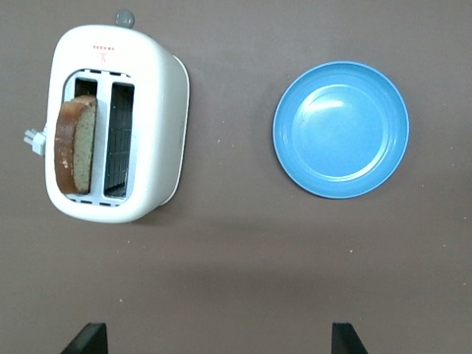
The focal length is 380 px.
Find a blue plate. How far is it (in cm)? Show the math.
Position in the image: (340, 129)
Endpoints: (341, 61), (341, 199)
Size in pixels = 199 − 61 = 138 px
Physical size ≈ 19.9 cm
Depth = focal length × physical size ÷ size in pixels = 380 × 19.9 ÷ 138 = 54.8 cm
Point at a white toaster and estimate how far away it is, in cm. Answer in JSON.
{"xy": [152, 125], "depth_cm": 42.3}
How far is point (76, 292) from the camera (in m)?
0.617
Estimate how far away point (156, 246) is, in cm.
60.4
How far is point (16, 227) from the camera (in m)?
0.604
